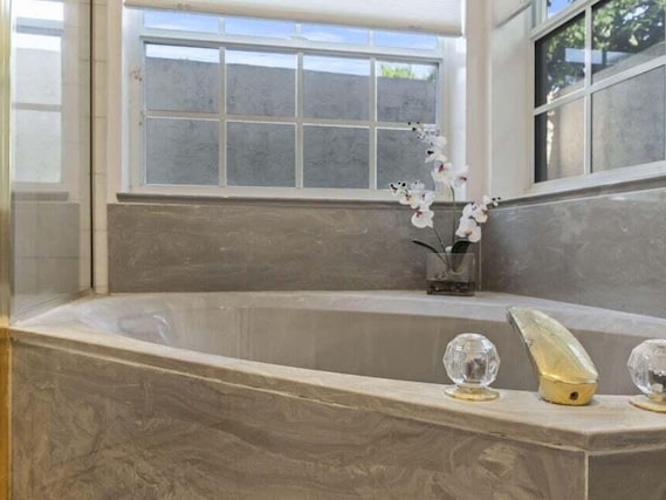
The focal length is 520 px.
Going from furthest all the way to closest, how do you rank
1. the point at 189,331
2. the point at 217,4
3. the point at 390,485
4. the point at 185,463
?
the point at 217,4 → the point at 189,331 → the point at 185,463 → the point at 390,485

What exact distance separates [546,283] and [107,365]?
1177 millimetres

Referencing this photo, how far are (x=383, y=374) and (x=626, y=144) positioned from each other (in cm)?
89

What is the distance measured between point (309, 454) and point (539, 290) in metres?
1.12

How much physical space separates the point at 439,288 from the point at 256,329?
1.89 feet

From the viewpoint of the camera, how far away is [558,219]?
141cm

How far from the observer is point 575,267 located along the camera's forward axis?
1.35 m

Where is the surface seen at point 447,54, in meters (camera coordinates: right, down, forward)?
(0.44, -0.74, 2.00)

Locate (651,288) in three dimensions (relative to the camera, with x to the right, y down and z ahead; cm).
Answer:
(67, 8, 111)

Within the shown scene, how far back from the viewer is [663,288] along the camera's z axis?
1.08 meters

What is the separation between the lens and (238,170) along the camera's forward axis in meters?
1.88

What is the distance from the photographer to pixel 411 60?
2011 millimetres

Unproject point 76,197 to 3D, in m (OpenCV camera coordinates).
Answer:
(-0.75, -0.15, 1.51)

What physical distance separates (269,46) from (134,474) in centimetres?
157

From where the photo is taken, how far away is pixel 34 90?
1218 millimetres

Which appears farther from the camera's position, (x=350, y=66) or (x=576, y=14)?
(x=350, y=66)

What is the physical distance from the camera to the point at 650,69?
4.31 feet

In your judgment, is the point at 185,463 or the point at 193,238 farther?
the point at 193,238

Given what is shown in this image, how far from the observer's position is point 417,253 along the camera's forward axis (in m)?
1.80

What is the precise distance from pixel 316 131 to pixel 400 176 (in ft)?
1.18

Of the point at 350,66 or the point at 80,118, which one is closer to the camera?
the point at 80,118

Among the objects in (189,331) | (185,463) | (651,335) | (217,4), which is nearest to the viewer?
(185,463)

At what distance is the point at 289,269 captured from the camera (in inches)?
67.4
